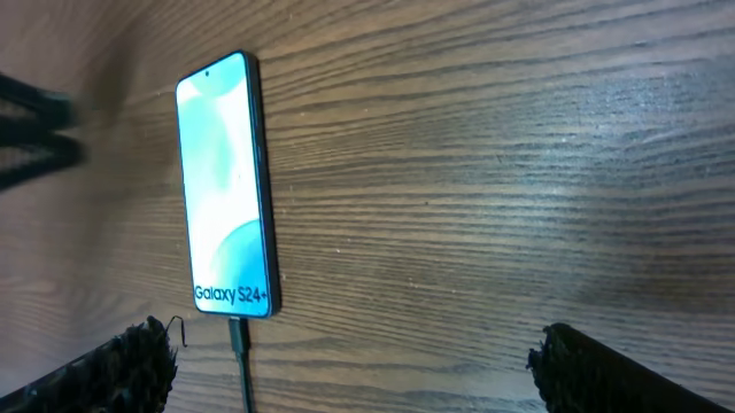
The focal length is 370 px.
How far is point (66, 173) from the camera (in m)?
0.37
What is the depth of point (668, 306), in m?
0.12
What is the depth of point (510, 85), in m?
0.15
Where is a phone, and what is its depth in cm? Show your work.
Pixel: (231, 230)
Edge pixels: (214, 62), (238, 315)
Span in the image = √((238 − 214)² + (315 − 62)²) = 254 px
Physical span ≈ 15.5 cm
Distance from the camera = focal length × physical span ÷ span in the image = 370 × 15.5 ÷ 254 = 22.6 cm
